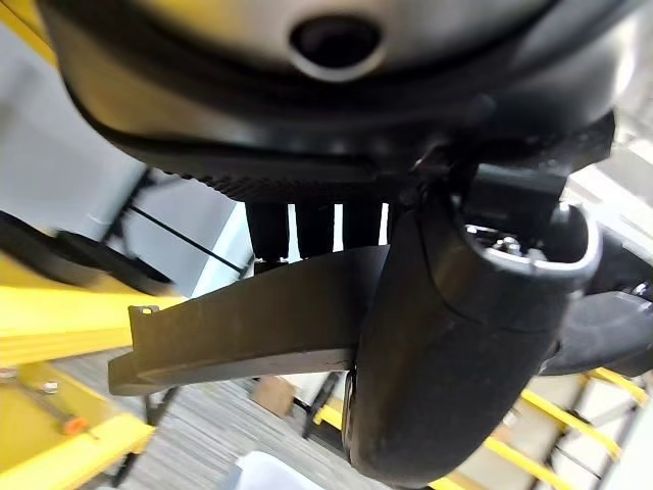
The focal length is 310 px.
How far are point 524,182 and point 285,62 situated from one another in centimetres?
5.4

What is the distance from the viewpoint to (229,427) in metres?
1.466

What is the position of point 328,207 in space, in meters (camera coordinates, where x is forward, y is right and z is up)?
(0.151, -0.005, 0.025)

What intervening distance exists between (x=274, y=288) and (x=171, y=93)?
73mm

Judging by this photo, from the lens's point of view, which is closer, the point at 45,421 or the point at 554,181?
the point at 554,181

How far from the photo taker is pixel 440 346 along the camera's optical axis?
74mm

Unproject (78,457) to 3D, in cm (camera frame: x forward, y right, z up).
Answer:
(69.3, -59.2, -45.2)

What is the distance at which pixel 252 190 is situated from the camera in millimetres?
111

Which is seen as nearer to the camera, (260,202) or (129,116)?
(129,116)

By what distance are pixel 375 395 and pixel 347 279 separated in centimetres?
3.5

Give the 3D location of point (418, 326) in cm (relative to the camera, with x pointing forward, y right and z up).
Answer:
(7.4, 2.0, -1.6)

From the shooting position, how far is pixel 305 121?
5.7 cm

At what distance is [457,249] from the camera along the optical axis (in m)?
0.065

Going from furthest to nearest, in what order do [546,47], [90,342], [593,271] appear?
1. [90,342]
2. [593,271]
3. [546,47]

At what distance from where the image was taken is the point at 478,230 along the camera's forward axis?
0.238 feet

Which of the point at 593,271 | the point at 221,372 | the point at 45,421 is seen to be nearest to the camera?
the point at 593,271

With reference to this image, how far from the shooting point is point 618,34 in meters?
0.048

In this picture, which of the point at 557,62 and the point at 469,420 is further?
the point at 469,420

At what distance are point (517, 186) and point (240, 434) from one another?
1.701 m

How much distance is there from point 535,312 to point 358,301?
0.151ft

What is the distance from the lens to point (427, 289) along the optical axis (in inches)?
2.80

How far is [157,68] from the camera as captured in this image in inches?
1.97
